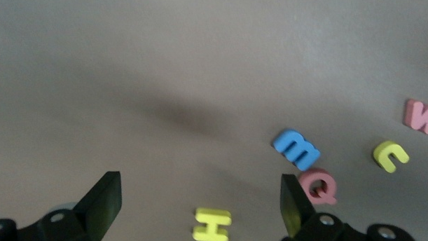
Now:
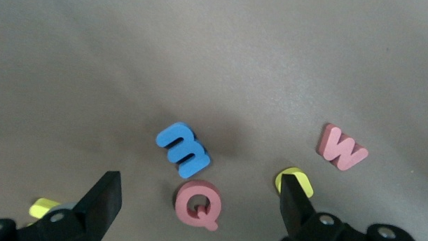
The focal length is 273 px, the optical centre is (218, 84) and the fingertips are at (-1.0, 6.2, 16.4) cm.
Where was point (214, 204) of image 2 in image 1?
[330, 184]
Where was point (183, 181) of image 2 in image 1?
[302, 172]
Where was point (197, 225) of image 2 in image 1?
[320, 202]
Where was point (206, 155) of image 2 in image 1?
[316, 149]
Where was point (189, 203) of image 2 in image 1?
[309, 188]
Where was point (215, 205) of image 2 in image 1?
[331, 185]
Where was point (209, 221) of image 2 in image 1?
[329, 198]
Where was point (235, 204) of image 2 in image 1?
[346, 180]
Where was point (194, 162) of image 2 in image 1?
[308, 157]
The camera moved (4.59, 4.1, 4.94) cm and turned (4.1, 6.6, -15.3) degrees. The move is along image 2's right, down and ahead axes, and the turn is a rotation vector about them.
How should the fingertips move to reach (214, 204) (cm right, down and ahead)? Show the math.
Same point in image 1: (330, 184)
Lens distortion: small
Corrected for the turn = (330, 184) rotated by (-4.1, -6.6, 15.3) degrees = (266, 225)
Disparity in x = 266 - 214 = 52 px
Pixels from centre = 266 - 218 = 48 px
Depth = (focal length · move right - pixels from centre · move ahead) / disparity = (273 · 4.59 - 48 · 4.94) / 52 = (1253.07 - 237.12) / 52 = 1015.95 / 52 = 19.5 cm
Right of the camera = (x - centre x) · depth / focal length = (214 - 218) · 19.5 / 273 = -0.3 cm
Down from the camera = (y - centre y) · depth / focal length = (204 - 84) · 19.5 / 273 = 8.6 cm
Offset = (right, down, depth) - fingertips = (-0.3, 8.6, 19.5) - (-1.0, 6.2, 16.4) = (0.7, 2.4, 3.1) cm
Between the fingers? no
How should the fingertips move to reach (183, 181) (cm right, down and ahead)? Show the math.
Same point in image 1: (302, 172)
Lens distortion: small
Corrected for the turn = (302, 172) rotated by (-4.1, -6.6, 15.3) degrees = (242, 207)
Disparity in x = 242 - 183 = 59 px
Pixels from centre = 242 - 218 = 24 px
Depth = (focal length · move right - pixels from centre · move ahead) / disparity = (273 · 4.59 - 24 · 4.94) / 59 = (1253.07 - 118.56) / 59 = 1134.51 / 59 = 19.2 cm
Right of the camera = (x - centre x) · depth / focal length = (183 - 218) · 19.2 / 273 = -2.5 cm
Down from the camera = (y - centre y) · depth / focal length = (181 - 84) · 19.2 / 273 = 6.8 cm
Offset = (right, down, depth) - fingertips = (-2.5, 6.8, 19.2) - (-1.0, 6.2, 16.4) = (-1.5, 0.6, 2.8) cm
Between the fingers? no
